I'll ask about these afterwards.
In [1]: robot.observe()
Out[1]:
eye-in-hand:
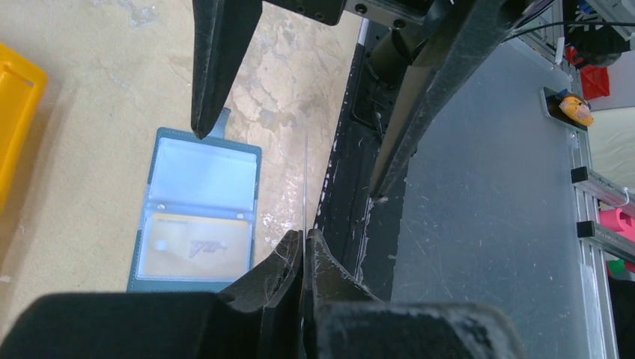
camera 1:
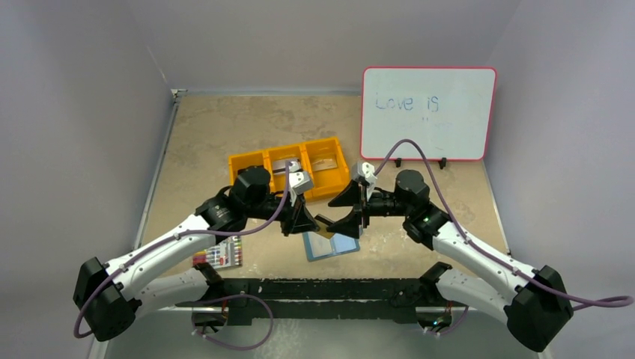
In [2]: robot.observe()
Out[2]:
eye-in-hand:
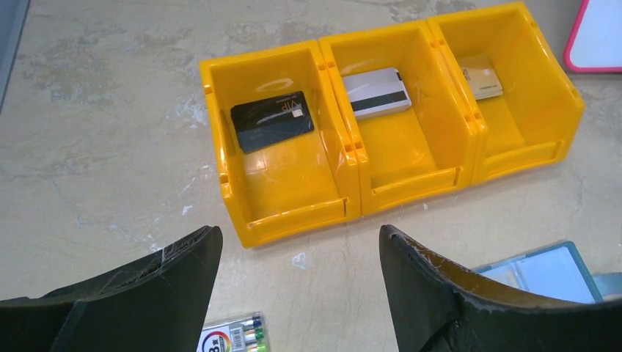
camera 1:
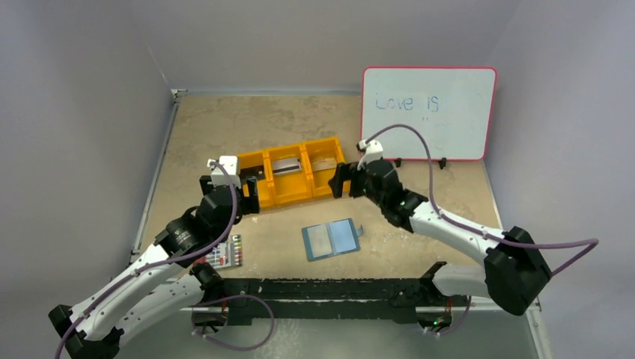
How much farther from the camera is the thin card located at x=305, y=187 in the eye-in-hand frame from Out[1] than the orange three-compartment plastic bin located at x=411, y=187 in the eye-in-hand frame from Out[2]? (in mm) 55
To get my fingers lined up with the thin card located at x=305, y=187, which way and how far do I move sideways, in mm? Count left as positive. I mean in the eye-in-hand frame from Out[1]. 12
